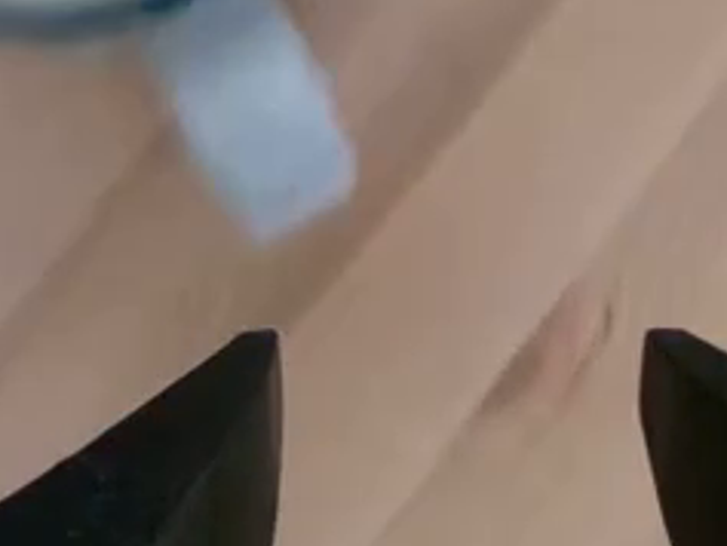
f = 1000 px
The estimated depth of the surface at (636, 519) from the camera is 0.231 meters.
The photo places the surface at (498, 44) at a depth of 0.215 meters.
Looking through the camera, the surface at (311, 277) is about 0.215 meters away.
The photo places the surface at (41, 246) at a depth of 0.207 meters.
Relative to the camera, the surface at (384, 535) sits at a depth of 0.223 meters.
